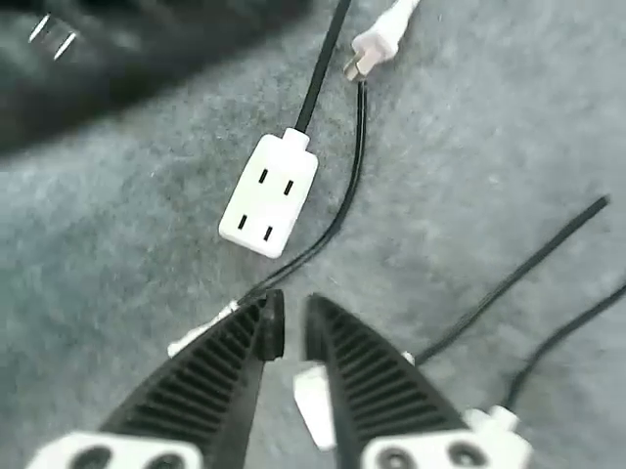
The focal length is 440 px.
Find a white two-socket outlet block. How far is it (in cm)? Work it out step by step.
Location: (269, 195)
Edges: (246, 247), (298, 132)
Span in the image = √((298 − 246)² + (247 − 132)²) = 126 px
Actual span ≈ 5.7 cm
Distance from the camera = focal length × actual span / span in the image = 440 × 5.7 / 126 = 19.9 cm
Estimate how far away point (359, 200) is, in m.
0.213
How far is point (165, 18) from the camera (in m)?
0.204
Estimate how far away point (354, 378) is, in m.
0.089
